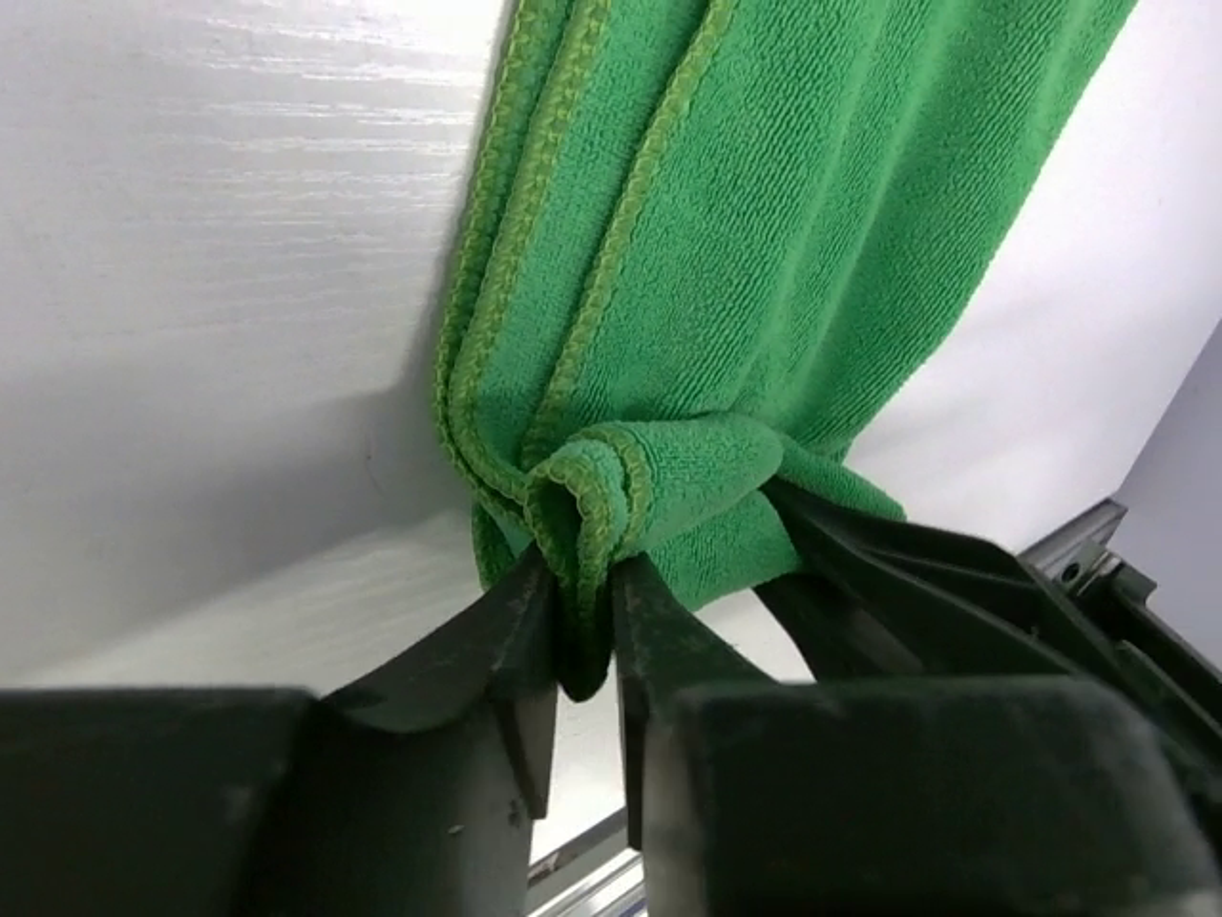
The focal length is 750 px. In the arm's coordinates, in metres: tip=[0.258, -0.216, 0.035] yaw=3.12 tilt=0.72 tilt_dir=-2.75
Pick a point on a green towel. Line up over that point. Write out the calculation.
Green towel: at (739, 209)
Spot straight below the gripper: (513, 487)
Gap right in the image ≈ 0.046 m
Gap up in the image ≈ 0.057 m
Image right, in the arm's axes = (cos(yaw), sin(yaw)) = (cos(3.12), sin(3.12)) = (-1.000, 0.022)
Image up, in the arm's axes = (-sin(yaw), cos(yaw)) = (-0.022, -1.000)
Move = gap right × image right + gap up × image up = 0.046 × (-1.000, 0.022) + 0.057 × (-0.022, -1.000) = (-0.047, -0.056) m
Goal = tip + move = (0.258, -0.216) + (-0.047, -0.056) = (0.211, -0.272) m
Distance to move = √((-0.047)² + (-0.056)²) = 0.073 m
Lined up before the move (within 0.02 m)? 0.073 ≥ 0.02, so no
